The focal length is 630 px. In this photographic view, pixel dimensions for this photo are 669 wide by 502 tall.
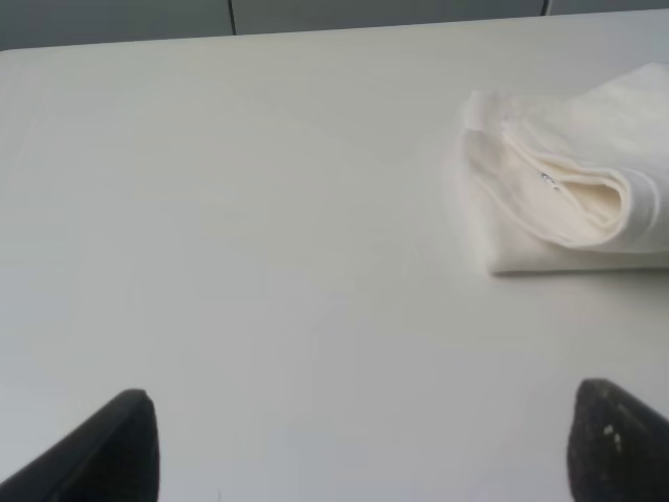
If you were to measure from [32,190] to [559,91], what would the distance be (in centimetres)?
47.6

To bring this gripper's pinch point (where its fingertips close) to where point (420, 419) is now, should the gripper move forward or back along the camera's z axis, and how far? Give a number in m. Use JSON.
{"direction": "forward", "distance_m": 0.276}

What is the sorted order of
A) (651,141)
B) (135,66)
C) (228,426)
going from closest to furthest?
(228,426), (651,141), (135,66)

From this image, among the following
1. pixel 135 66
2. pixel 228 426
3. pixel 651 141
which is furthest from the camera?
pixel 135 66

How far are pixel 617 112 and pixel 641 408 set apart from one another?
0.47m

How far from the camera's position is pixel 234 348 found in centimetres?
42.9

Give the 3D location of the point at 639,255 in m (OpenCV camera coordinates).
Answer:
(0.209, 0.001, 0.448)

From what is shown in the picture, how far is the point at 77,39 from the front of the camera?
0.75 metres

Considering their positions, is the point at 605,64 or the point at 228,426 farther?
the point at 605,64

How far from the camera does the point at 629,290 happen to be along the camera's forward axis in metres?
0.47

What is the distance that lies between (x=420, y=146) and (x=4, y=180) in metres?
0.35

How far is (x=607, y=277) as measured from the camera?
0.47 metres

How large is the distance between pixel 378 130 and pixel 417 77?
0.09m

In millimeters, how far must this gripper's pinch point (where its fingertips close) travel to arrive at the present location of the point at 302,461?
276

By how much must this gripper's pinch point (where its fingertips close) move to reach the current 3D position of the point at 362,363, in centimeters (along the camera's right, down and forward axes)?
(1.1, 4.2, 30.0)

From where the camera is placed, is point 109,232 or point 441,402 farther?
point 109,232

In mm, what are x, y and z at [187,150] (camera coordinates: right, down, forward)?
(-132, -90, 547)

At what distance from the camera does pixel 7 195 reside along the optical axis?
20.10 inches

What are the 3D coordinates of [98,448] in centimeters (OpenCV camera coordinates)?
(-3.6, 2.9, 9.7)

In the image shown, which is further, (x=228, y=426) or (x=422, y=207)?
(x=422, y=207)

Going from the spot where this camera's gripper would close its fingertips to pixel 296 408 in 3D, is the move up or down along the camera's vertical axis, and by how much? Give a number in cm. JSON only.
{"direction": "down", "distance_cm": 6.7}

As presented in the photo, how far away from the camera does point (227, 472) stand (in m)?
0.38

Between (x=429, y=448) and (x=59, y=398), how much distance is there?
0.23m

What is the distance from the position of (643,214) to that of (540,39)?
0.34 m

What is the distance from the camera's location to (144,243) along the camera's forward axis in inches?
19.02

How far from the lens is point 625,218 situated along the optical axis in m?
0.39

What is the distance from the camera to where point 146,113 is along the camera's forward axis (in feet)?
1.89
